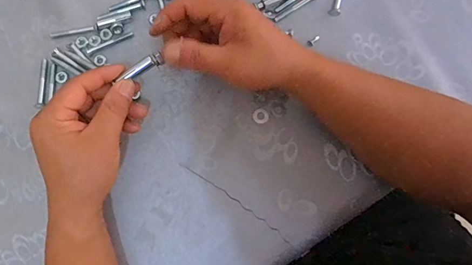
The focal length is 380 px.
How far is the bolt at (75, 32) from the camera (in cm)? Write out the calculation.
Endpoints: (50, 37), (95, 28)
True span ≈ 5.2 cm
Span in pixels = √((95 − 50)² + (37 − 28)²) = 46 px
Depth = focal length × true span ÷ span in pixels = 380 × 5.2 ÷ 46 = 43.0 cm
